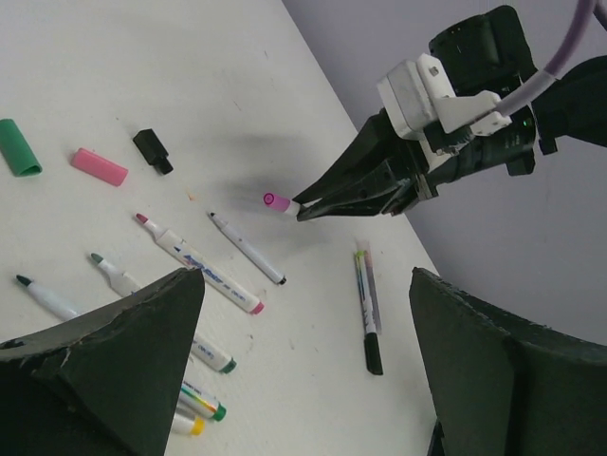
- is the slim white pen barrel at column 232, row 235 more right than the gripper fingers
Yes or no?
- No.
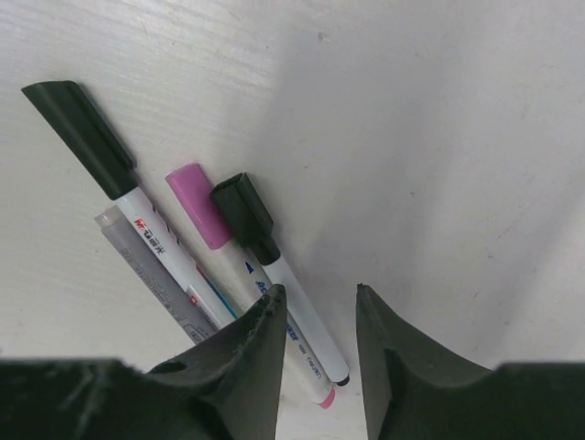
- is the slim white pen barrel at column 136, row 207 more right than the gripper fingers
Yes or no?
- No.
